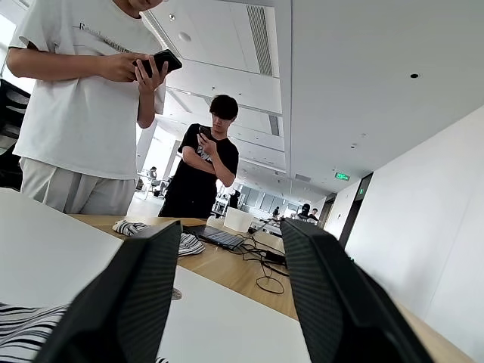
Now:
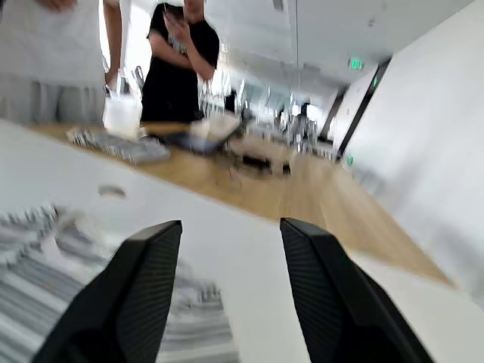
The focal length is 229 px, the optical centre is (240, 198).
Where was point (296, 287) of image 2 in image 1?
on the gripper
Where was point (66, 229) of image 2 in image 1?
hidden
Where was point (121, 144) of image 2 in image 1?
hidden
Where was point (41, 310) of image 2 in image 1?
out of view
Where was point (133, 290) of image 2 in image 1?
on the gripper
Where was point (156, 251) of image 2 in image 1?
on the gripper
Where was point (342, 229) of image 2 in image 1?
hidden
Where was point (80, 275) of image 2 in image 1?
out of view
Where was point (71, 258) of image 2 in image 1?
out of view
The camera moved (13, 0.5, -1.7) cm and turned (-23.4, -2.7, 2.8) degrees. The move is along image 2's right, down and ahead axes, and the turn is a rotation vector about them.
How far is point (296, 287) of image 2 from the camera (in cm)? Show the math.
Match in image 1: it moves with the camera, so can't triangulate
Depth by eye ≈ 8.6 cm
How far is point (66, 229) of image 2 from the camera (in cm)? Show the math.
Match in image 1: hidden, so can't triangulate
Depth by eye ≈ 30.9 cm
